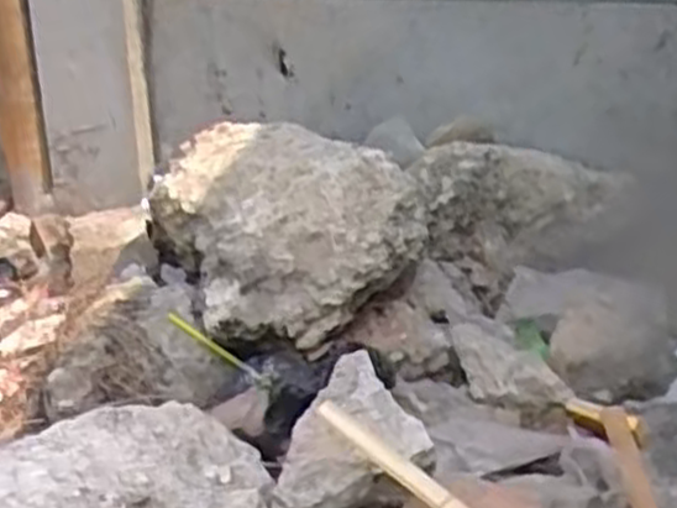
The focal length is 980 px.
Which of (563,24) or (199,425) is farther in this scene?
(563,24)

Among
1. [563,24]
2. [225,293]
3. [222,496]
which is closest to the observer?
[222,496]

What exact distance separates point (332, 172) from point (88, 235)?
0.443 m

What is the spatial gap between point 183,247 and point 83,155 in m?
0.384

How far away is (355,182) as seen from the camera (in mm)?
1222

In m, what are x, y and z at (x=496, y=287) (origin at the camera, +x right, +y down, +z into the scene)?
(0.227, 0.048, 1.427)

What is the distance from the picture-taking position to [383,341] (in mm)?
1246

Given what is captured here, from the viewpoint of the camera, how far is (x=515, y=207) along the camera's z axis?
57.94 inches

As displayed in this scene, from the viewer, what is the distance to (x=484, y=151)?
1460 millimetres

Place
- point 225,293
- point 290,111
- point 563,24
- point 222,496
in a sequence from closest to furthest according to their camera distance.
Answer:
point 222,496 < point 225,293 < point 563,24 < point 290,111

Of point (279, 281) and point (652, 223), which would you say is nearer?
point (279, 281)

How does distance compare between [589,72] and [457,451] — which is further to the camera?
[589,72]

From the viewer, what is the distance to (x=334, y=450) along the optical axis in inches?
39.82

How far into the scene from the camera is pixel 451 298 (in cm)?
137.6

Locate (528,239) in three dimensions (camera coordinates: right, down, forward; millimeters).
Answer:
(288, -23, 1506)

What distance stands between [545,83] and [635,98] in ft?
0.439

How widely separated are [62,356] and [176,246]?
8.75 inches

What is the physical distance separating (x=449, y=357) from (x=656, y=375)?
0.833 ft

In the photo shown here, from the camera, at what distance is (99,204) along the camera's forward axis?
1.624m

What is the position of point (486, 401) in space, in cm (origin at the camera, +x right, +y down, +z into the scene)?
(17.7, 17.7, 118.7)

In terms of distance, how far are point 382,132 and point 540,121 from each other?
27.1cm

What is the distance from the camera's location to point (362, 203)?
3.990 ft

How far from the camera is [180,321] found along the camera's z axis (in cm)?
121.8
